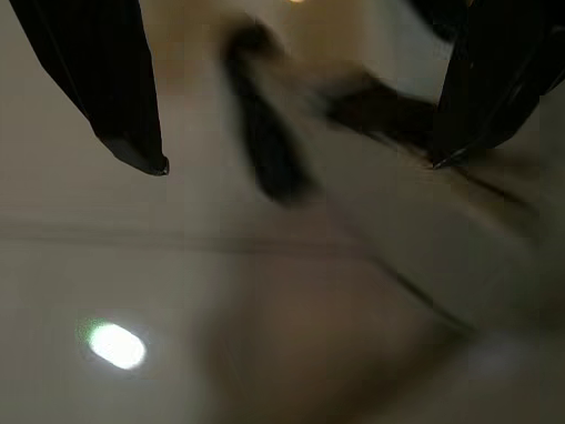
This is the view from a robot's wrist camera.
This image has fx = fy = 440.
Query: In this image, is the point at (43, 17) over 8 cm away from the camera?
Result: No
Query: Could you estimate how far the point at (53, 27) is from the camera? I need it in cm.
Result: 6.6 cm
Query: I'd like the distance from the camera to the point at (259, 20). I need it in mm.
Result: 518 mm
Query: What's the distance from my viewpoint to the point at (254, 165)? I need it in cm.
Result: 50.1 cm
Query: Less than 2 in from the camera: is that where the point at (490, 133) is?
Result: No
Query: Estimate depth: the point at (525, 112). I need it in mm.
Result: 87 mm
